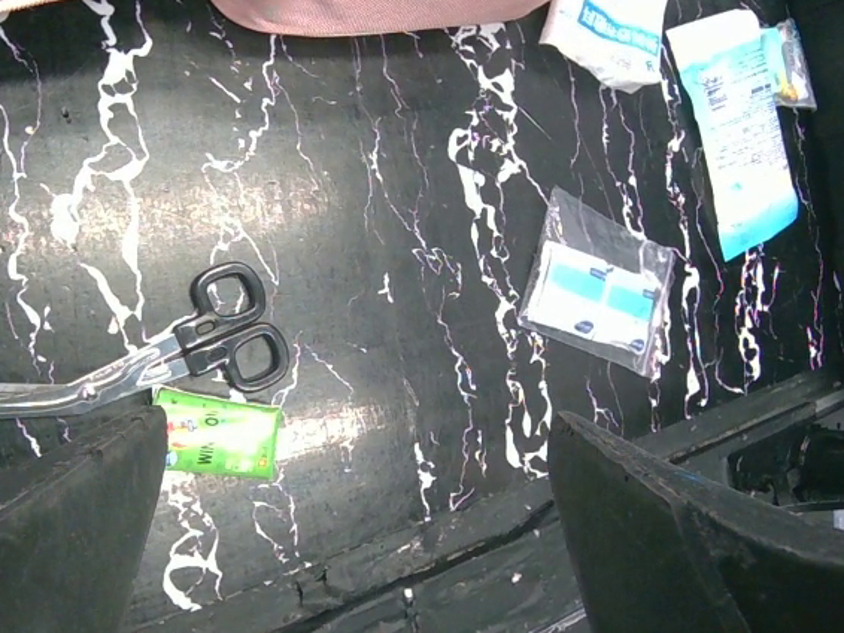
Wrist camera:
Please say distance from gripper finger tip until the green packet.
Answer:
approximately 14.9 centimeters
